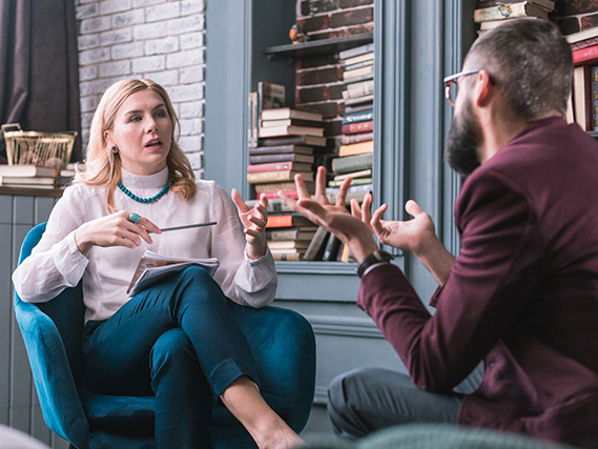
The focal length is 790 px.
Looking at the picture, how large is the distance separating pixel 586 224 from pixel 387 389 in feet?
1.48

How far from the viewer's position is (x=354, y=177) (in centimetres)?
337

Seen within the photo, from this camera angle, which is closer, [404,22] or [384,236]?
[384,236]

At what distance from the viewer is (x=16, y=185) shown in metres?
3.48

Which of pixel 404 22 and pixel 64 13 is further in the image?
pixel 64 13

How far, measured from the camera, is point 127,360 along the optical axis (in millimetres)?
2078

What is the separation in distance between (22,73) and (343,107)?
1557 millimetres

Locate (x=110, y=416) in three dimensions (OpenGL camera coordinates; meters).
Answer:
(-0.46, -0.47, -1.95)

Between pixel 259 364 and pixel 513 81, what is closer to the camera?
pixel 513 81

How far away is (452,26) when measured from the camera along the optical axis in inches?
120

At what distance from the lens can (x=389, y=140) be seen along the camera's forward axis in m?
3.19

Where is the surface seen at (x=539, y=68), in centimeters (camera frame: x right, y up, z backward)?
(43, 28, -140)

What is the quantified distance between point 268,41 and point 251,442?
7.24 ft

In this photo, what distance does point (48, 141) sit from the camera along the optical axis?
3.61 meters

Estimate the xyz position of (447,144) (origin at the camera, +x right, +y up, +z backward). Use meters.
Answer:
(0.29, 0.16, -1.57)

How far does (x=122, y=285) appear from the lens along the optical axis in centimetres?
231

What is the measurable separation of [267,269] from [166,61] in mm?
1968

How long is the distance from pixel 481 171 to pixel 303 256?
228 cm

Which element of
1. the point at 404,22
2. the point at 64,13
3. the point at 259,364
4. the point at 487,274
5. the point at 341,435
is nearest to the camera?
the point at 487,274

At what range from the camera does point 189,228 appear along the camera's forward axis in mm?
2391

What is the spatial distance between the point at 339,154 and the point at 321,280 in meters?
0.56

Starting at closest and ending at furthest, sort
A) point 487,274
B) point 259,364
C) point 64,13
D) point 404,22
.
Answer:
1. point 487,274
2. point 259,364
3. point 404,22
4. point 64,13

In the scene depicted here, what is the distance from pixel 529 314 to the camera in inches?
50.3
